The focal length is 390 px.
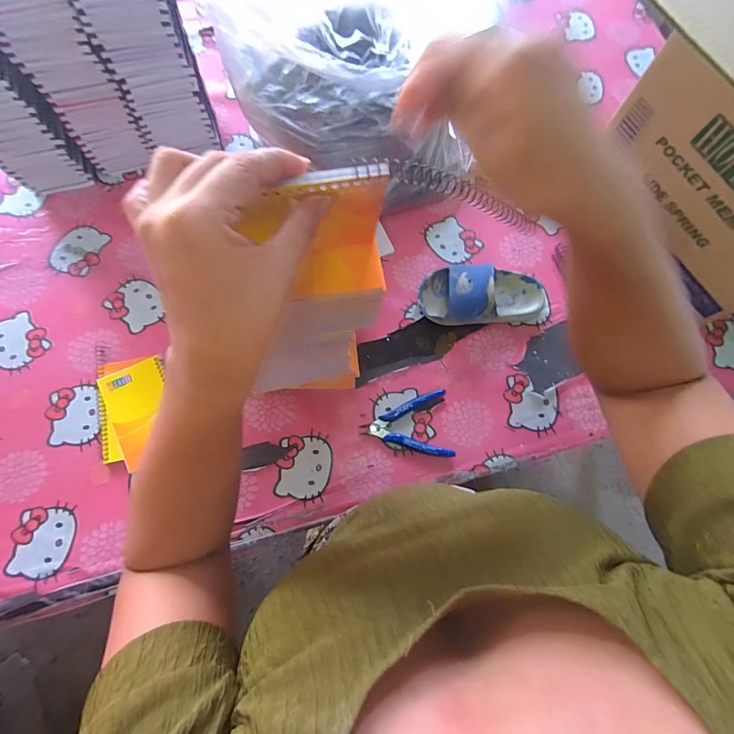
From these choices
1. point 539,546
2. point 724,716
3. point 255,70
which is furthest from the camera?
point 255,70

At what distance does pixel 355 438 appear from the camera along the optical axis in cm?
50.8

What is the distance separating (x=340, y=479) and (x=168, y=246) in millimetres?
386

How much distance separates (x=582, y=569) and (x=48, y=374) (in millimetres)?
636

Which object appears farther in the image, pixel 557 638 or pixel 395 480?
pixel 395 480

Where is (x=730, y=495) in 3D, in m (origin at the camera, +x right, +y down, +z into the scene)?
(0.190, 0.067, 0.202)

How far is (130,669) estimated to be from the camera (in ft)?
0.67

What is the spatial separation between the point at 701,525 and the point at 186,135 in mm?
697

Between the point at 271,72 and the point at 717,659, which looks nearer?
the point at 717,659

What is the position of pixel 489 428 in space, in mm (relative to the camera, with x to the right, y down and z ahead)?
(164, 82, 519)

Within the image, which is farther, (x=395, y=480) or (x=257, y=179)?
(x=395, y=480)

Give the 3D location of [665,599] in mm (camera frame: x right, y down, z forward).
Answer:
(137, 107, 177)

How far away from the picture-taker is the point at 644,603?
0.579ft

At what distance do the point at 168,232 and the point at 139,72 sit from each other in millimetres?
474

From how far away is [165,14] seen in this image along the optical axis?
0.43m

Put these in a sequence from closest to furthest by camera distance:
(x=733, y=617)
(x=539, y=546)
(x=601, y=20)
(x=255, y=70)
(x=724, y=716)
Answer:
(x=724, y=716) < (x=733, y=617) < (x=539, y=546) < (x=255, y=70) < (x=601, y=20)

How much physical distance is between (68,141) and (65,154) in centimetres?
2.0

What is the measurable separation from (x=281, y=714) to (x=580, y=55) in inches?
40.92

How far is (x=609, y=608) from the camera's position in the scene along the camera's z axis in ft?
0.54

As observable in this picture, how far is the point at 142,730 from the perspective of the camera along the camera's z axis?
6.99 inches

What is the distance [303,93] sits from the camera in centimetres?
45.2

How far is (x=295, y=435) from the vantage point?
50.8cm

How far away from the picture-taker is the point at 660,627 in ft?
0.55
